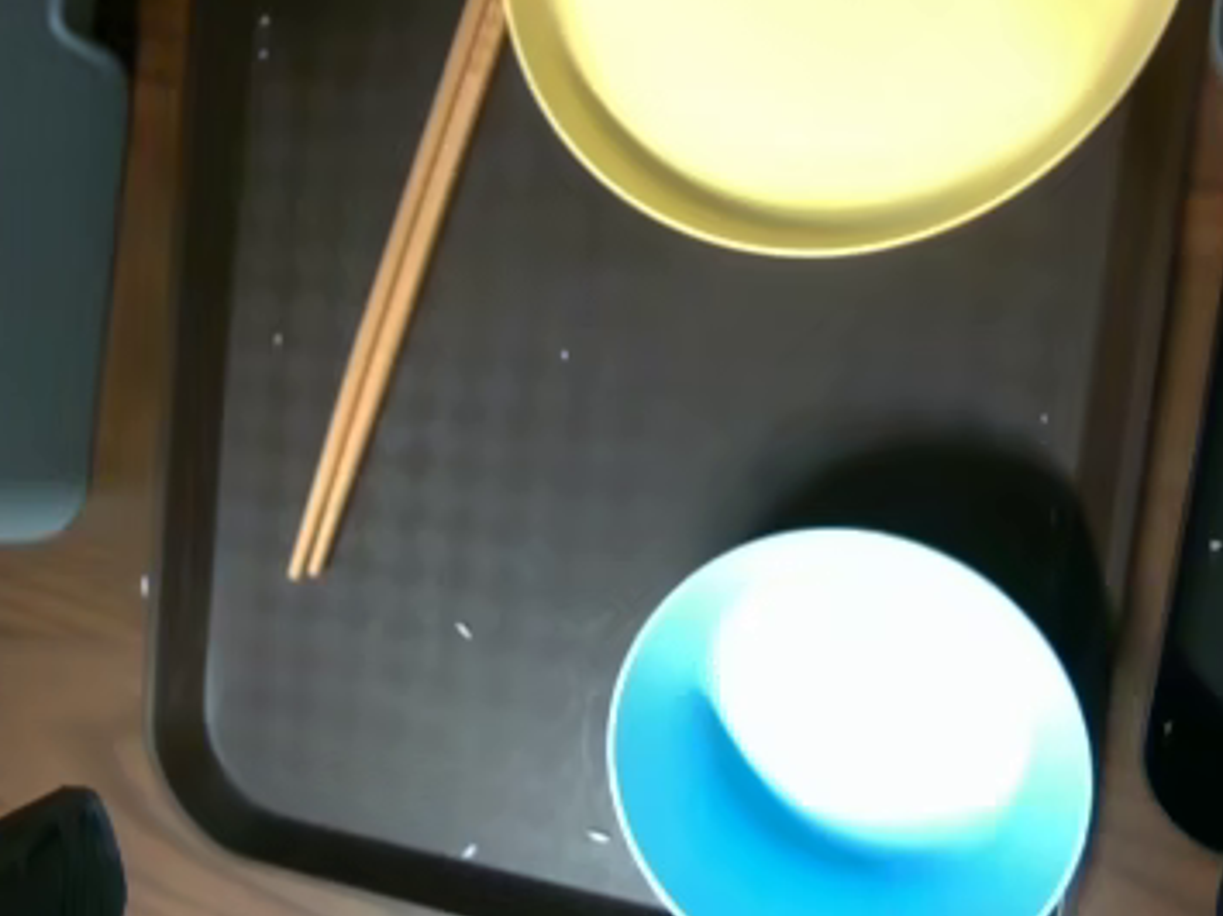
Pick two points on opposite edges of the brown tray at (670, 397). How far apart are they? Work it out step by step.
True size: about 30.5 cm
Opposite edges: (178, 370), (1134, 504)
Size in the image = sqrt((1134 - 178)^2 + (504 - 370)^2) = 965 px
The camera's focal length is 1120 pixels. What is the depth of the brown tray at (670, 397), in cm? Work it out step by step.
Distance from the camera = focal length * true size / size in the image = 1120 * 30.5 / 965 = 35.4 cm
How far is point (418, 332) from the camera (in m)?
0.36
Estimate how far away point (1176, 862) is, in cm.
30.3
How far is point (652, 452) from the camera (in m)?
0.34
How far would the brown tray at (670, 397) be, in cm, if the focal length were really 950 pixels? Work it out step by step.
Distance from the camera = focal length * true size / size in the image = 950 * 30.5 / 965 = 30.0 cm
